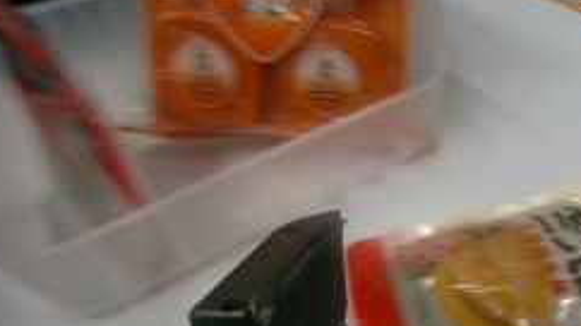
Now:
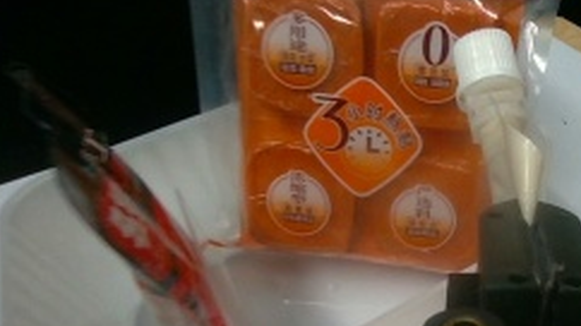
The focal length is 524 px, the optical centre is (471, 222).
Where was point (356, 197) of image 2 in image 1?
[261, 63]
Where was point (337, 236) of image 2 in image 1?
[246, 107]
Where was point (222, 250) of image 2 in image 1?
[136, 137]
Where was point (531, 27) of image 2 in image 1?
out of view
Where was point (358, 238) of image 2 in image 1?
[268, 109]
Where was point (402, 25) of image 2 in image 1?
out of view
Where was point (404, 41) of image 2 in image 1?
out of view
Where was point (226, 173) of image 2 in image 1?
[135, 56]
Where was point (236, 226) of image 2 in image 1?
[149, 110]
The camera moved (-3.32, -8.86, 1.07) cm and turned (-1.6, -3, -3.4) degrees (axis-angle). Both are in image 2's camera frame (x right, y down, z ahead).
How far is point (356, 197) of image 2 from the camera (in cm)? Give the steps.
Match in image 1: (261, 63)
Lens distortion: small
Corrected for the turn = (261, 63) rotated by (1.6, 3, 3.4) degrees = (300, 39)
Shift in y = 39 − 197 = -158 px
Pixels from centre = 39 − 222 = -183 px
Depth = (focal length × move down − pixels from centre × move ahead) ÷ shift = (524 × (-8.86) − (-183) × 1.07) ÷ (-158) = (-4642.64 − (-195.81)) ÷ (-158) = -4446.83 ÷ (-158) = 28.1 cm
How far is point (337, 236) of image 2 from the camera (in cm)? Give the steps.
Match in image 1: (246, 107)
Lens distortion: small
Corrected for the turn = (246, 107) rotated by (1.6, 3, 3.4) degrees = (284, 82)
Shift in y = 82 − 236 = -154 px
Pixels from centre = 82 − 222 = -140 px
Depth = (focal length × move down − pixels from centre × move ahead) ÷ shift = (524 × (-8.86) − (-140) × 1.07) ÷ (-154) = (-4642.64 − (-149.8)) ÷ (-154) = -4492.84 ÷ (-154) = 29.2 cm
